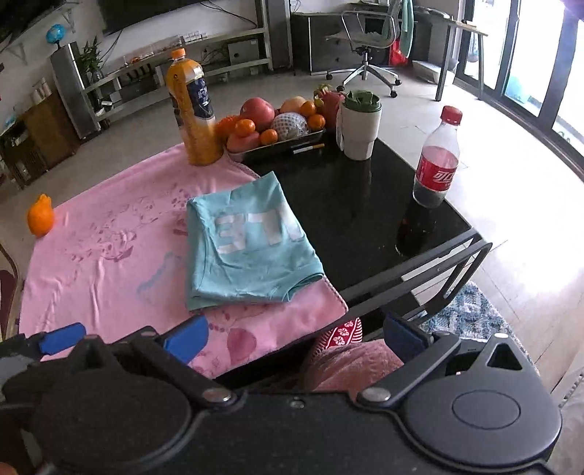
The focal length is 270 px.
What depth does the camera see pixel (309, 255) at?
42.1 centimeters
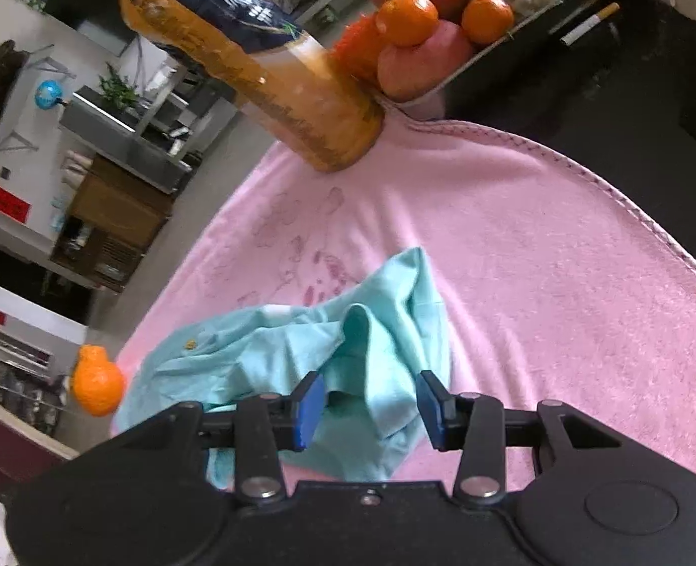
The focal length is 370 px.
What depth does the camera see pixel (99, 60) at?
154.3 centimeters
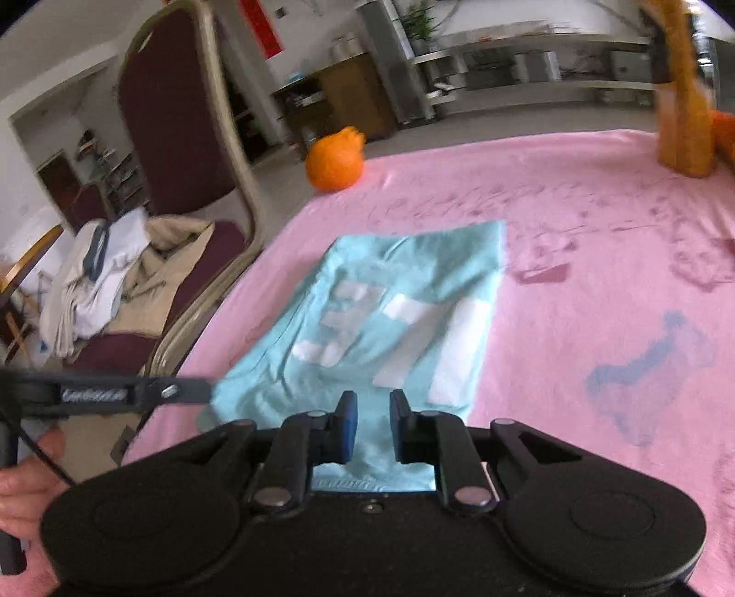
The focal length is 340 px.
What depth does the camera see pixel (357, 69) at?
174.8 centimeters
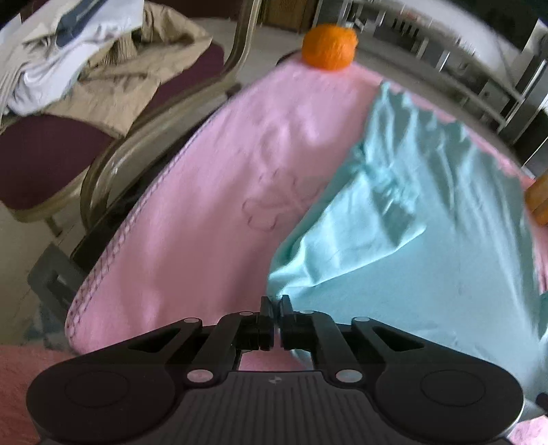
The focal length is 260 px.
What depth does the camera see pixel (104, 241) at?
18.0 centimeters
